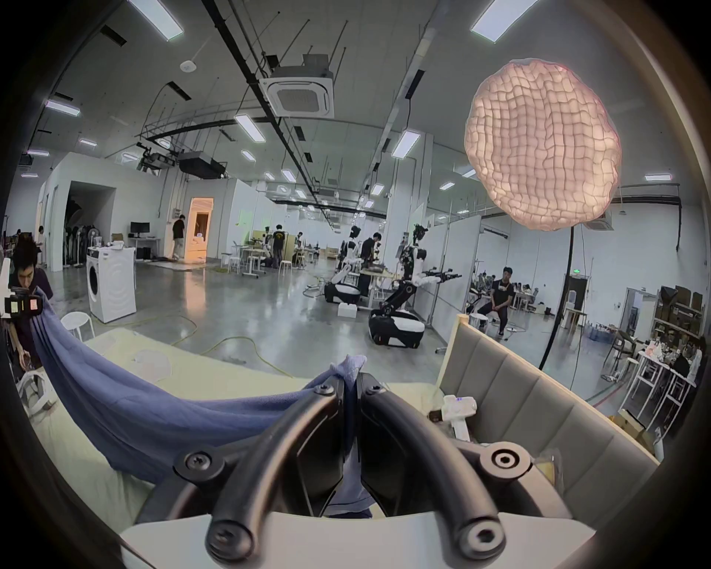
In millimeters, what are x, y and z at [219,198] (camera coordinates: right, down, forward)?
(-4488, -2846, 5626)

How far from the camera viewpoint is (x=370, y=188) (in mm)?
6790

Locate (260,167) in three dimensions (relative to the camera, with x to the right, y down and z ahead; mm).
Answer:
(-3467, -4235, 6355)

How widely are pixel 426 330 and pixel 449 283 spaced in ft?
2.805

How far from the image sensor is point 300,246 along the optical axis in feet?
21.981

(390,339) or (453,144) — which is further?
(453,144)

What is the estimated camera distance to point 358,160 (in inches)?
260.66

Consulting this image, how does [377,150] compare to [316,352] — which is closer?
[316,352]

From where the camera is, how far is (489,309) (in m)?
3.521

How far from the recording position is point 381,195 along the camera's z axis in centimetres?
688.6

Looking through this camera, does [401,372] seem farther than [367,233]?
No

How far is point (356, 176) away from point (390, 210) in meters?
2.647

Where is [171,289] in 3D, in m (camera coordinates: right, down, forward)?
(-3.425, 0.087, 2.919)

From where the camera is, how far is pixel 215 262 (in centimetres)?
588.8

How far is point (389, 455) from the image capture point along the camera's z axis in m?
0.063

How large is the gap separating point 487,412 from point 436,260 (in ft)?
10.192

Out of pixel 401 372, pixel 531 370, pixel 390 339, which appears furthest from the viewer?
pixel 390 339

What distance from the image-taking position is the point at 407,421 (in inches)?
2.45

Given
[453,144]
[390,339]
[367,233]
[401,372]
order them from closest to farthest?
[401,372]
[390,339]
[453,144]
[367,233]

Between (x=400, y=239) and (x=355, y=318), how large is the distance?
3076 mm

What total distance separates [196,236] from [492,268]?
11.306m

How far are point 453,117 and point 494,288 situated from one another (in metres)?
4.204

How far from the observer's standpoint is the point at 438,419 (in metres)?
0.669
